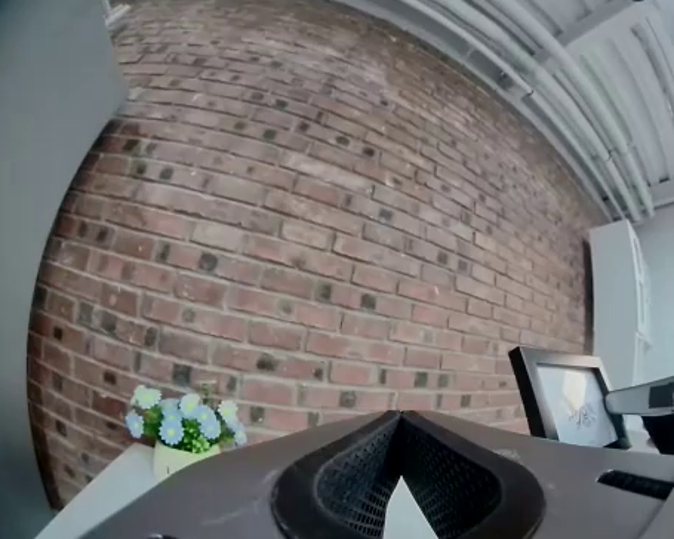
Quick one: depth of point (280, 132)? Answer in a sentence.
Measured from the camera, point (280, 132) is 56.7 centimeters away.
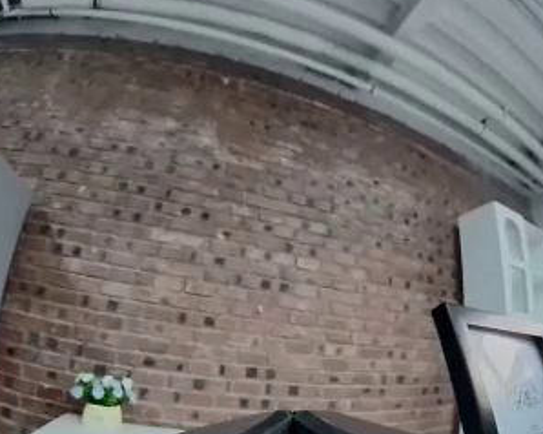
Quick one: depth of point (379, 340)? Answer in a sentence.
Measured from the camera, point (379, 340) is 110.7 centimeters away.
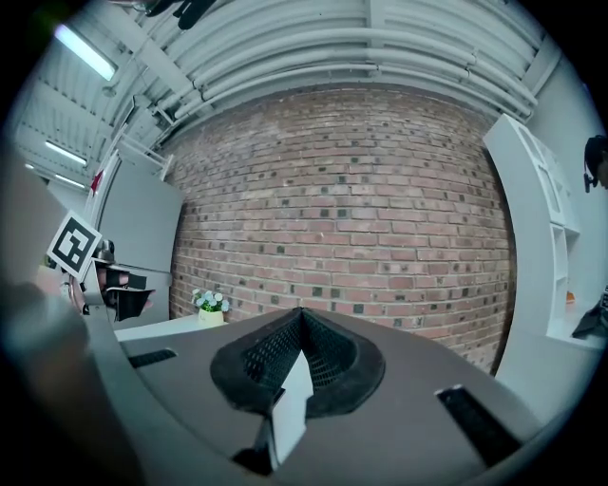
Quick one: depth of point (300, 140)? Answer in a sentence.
Measured from the camera, point (300, 140) is 75.0 centimeters away.
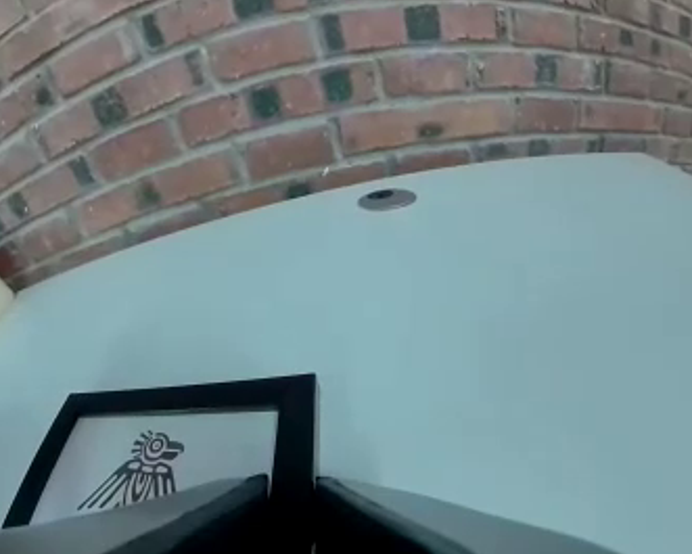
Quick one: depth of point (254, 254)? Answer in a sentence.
Measured from the camera, point (254, 254) is 28.2 centimeters away.
